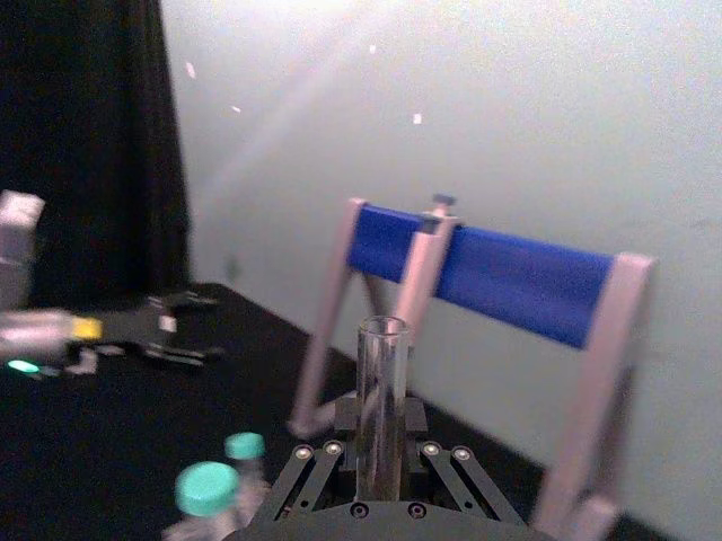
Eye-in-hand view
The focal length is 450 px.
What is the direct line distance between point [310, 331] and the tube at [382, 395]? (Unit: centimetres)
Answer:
65.6 centimetres
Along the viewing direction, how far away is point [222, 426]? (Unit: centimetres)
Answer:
53.7 centimetres
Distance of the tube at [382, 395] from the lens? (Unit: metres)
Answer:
0.139 metres
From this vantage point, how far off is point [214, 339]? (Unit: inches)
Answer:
29.6 inches
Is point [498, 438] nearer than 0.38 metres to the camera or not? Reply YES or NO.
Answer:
NO
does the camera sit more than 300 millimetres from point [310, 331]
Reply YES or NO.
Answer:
YES
